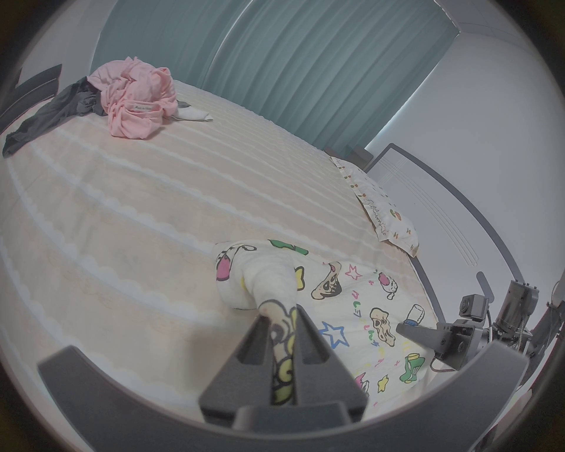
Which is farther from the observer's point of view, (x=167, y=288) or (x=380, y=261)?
(x=380, y=261)

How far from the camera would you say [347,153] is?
1.518m

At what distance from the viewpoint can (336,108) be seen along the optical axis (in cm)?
115.1

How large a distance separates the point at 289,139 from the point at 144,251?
2.898 ft

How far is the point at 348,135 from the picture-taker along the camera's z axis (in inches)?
53.88

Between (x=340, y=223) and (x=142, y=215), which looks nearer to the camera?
(x=142, y=215)

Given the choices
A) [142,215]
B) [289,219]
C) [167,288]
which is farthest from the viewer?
[289,219]

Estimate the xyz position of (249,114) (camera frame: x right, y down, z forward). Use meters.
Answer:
(-0.202, -0.690, 0.801)

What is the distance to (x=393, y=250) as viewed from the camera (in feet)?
1.808

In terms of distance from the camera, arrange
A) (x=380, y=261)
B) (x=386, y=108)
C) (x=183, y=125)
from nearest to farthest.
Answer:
(x=183, y=125), (x=380, y=261), (x=386, y=108)

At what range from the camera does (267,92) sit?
103.7cm

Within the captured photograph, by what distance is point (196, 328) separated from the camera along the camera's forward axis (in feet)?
0.362

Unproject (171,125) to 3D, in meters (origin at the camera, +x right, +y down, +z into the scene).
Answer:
(-0.289, -0.264, 0.299)

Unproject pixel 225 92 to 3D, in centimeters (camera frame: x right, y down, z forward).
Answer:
(-48.9, -115.8, 100.9)

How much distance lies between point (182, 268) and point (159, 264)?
0.079ft

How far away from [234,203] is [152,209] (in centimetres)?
12.3

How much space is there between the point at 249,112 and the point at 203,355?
44.69 inches

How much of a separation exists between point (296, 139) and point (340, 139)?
0.789 metres

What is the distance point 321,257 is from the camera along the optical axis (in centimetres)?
27.7

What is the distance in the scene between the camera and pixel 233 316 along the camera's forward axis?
0.447 ft

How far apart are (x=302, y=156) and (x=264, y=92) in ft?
2.969

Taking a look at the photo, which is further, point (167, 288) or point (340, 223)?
point (340, 223)

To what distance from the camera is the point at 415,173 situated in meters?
0.816
